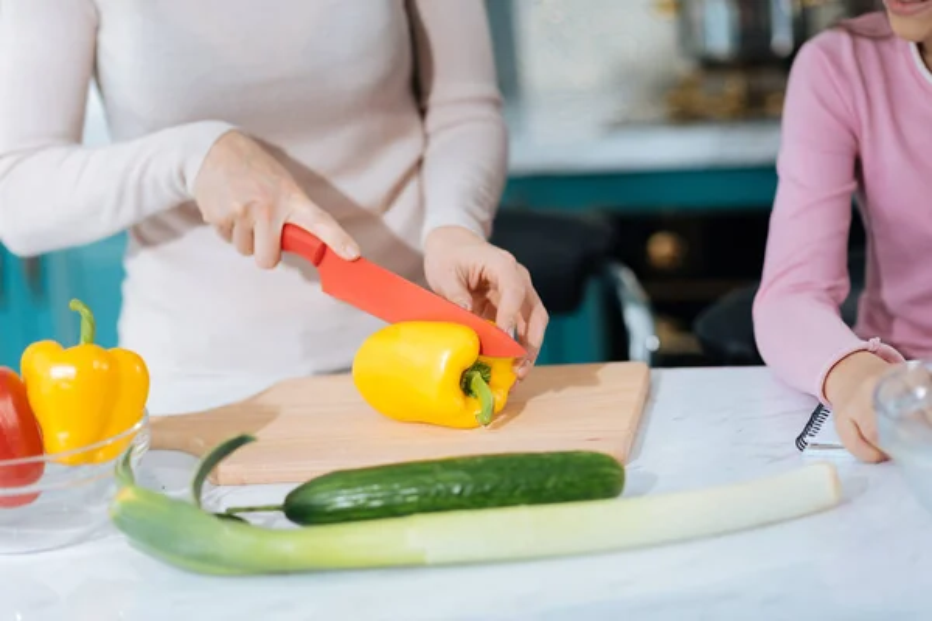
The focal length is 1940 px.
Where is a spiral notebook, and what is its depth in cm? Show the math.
Location: (820, 435)
Opposite edges: (811, 413), (830, 455)
Apparent size = √((830 - 811)² + (455 - 413)²) = 46 px
Physical size ≈ 3.1 cm
Depth = focal length × physical size / apparent size = 1940 × 3.1 / 46 = 130.7 cm
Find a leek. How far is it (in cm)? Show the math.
Location: (465, 528)
Opposite edges: (129, 541), (838, 503)
Apparent size = √((838 - 129)² + (541 - 503)²) = 710 px
Physical size ≈ 41.9 cm
Depth = focal length × physical size / apparent size = 1940 × 41.9 / 710 = 114.5 cm
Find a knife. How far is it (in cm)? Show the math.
Location: (390, 292)
Opposite edges: (281, 242), (524, 354)
Apparent size = √((524 - 281)² + (354 - 242)²) = 268 px
Physical size ≈ 19.4 cm
Depth = focal length × physical size / apparent size = 1940 × 19.4 / 268 = 140.4 cm
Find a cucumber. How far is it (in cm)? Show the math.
Location: (455, 485)
Opposite edges: (285, 500), (623, 469)
Apparent size = √((623 - 285)² + (500 - 469)²) = 339 px
Physical size ≈ 20.8 cm
Depth = focal length × physical size / apparent size = 1940 × 20.8 / 339 = 119.0 cm
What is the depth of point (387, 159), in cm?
166.6
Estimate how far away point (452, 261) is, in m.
1.501
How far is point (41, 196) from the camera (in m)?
1.528
